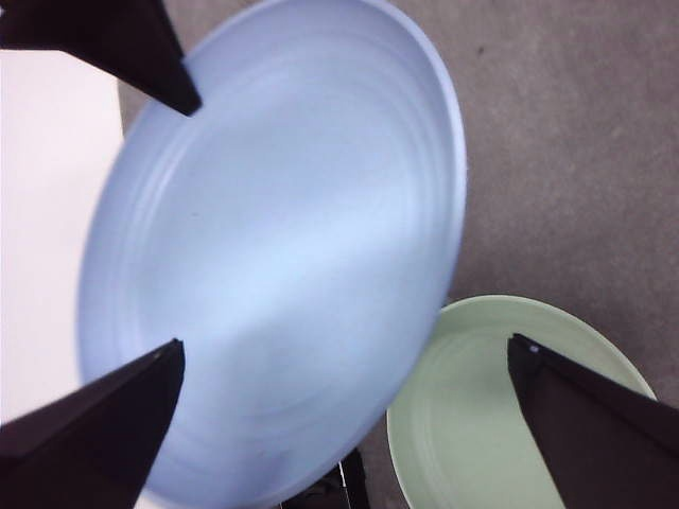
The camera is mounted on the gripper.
does the green plate @ (465, 453) fall within 50 cm of gripper tips
Return a boolean. Answer: True
